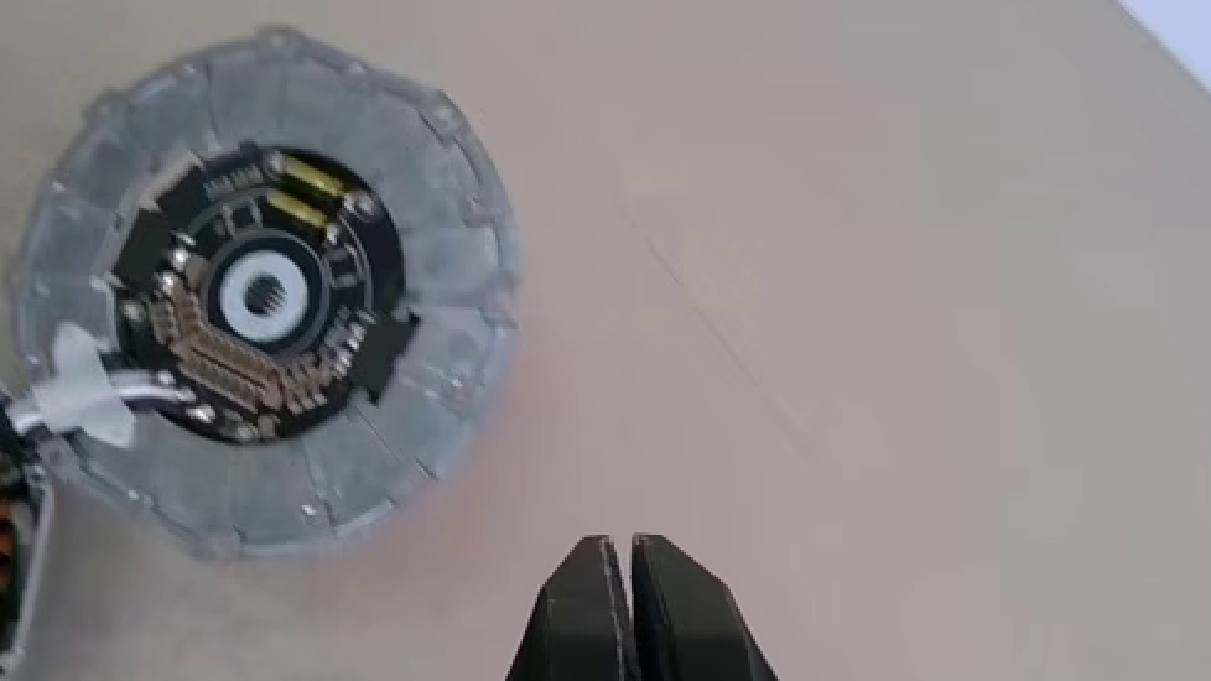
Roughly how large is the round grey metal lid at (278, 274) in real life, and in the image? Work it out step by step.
Physical size ≈ 8.4 cm
Endpoints: (147, 510), (390, 76)
Size in the image = √((390 - 147)² + (510 - 76)²) = 497 px
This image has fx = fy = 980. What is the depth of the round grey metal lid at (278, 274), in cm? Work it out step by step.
Distance from the camera = focal length · physical size / size in the image = 980 · 8.4 / 497 = 16.6 cm
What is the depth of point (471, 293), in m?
0.160
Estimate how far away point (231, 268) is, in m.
0.169
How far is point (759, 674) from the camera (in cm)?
7.6
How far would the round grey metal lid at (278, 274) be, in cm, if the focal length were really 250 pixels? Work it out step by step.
Distance from the camera = focal length · physical size / size in the image = 250 · 8.4 / 497 = 4.2 cm
